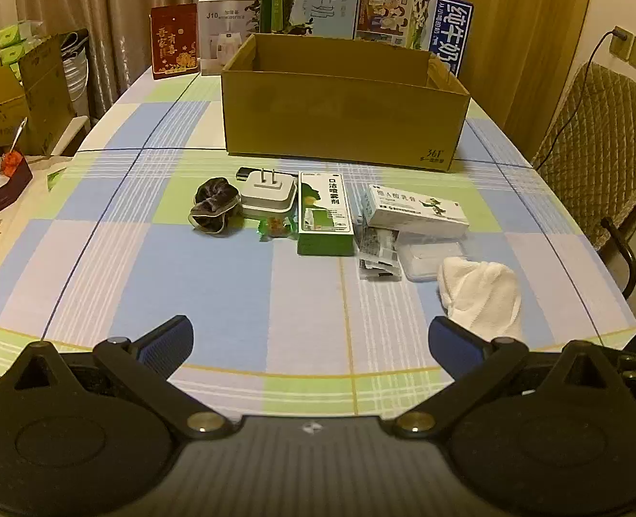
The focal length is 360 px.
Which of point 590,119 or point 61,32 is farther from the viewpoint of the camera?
point 61,32

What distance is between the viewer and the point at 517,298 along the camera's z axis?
0.313m

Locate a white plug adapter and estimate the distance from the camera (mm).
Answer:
(268, 194), 403 mm

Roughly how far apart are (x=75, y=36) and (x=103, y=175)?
1.329 meters

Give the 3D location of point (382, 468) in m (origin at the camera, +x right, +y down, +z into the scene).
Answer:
(0.011, 0.034, 0.051)

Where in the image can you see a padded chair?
(610,153)

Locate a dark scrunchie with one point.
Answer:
(214, 208)

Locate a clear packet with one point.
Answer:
(379, 254)

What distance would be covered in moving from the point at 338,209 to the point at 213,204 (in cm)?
13.6

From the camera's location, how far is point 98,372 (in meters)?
0.077

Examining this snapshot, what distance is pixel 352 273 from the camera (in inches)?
14.74

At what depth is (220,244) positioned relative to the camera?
38.4 cm

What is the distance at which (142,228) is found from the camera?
39.0 cm

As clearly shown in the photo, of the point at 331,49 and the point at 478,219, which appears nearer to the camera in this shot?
the point at 478,219

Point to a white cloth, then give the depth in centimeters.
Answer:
(482,292), 30.8 centimeters

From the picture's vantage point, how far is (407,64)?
0.580 meters

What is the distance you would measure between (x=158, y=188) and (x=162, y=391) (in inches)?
16.97

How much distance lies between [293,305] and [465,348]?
252 millimetres

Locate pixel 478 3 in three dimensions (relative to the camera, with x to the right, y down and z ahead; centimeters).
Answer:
(43.5, -66.9, 70.6)

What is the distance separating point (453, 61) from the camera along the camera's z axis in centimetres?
74.8

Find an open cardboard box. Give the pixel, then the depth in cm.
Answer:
(345, 114), 45.4 cm

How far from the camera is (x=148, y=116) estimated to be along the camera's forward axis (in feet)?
1.878

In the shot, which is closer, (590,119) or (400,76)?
(400,76)
